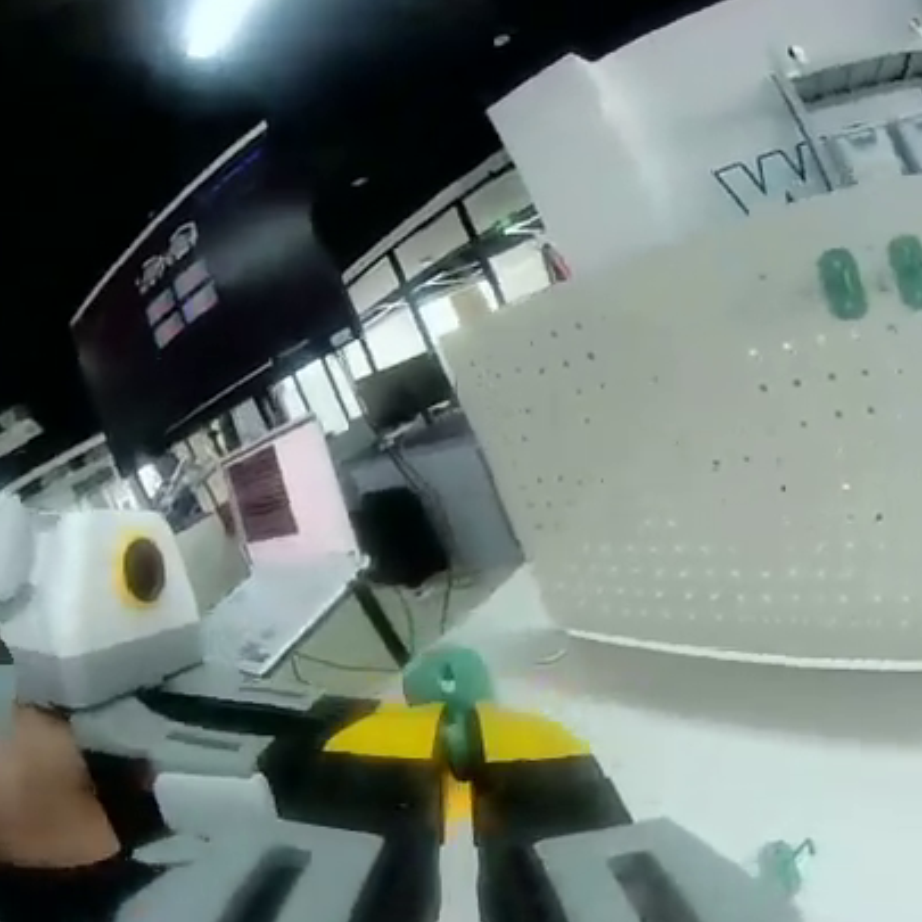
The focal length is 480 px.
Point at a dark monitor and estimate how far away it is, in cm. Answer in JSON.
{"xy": [392, 397], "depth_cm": 315.5}
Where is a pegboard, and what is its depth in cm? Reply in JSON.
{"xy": [743, 472], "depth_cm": 31.0}
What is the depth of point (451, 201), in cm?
377.7
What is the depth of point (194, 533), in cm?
380.8
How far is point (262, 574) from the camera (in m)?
0.864
